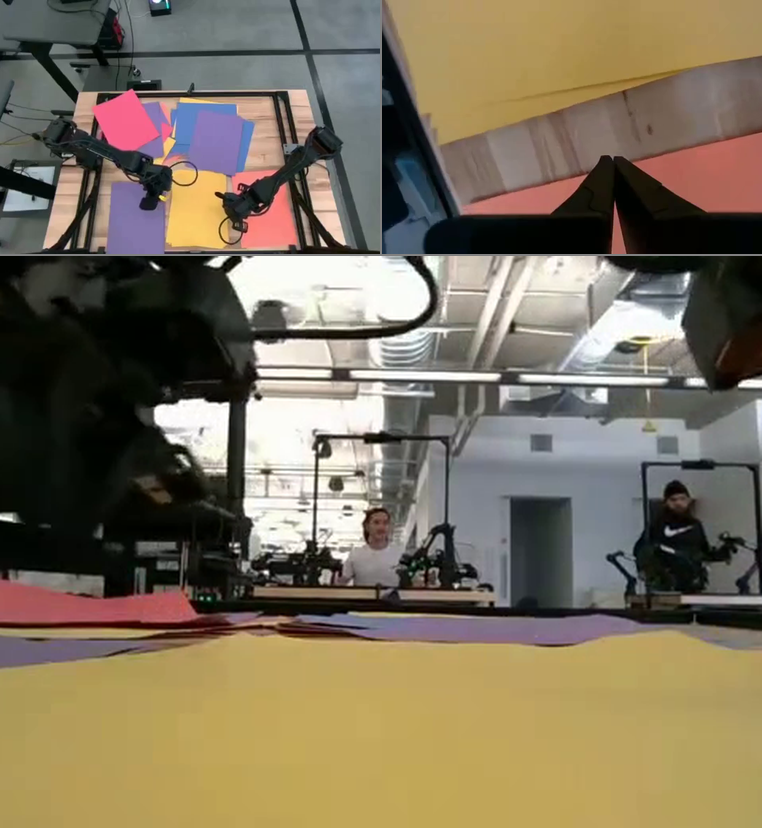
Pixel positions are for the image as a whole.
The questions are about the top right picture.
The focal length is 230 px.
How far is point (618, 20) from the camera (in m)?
0.120
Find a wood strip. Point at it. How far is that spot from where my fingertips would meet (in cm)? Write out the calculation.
Where the fingertips would meet: at (616, 166), depth ≈ 10.9 cm
Wood strip: at (652, 120), depth ≈ 12.9 cm
Ahead = object depth - fingertip depth = 12.9 - 10.9 = 2.0 cm
Right of the fingertips ≈ 2.3 cm
Down from the fingertips ≈ -2.2 cm
Straight-line distance = sqrt(ahead^2 + right^2 + down^2) = sqrt(2.0^2 + 2.3^2 + (-2.2)^2) = 3.8 cm
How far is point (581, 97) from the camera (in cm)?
13.4
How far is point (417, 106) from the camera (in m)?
0.163
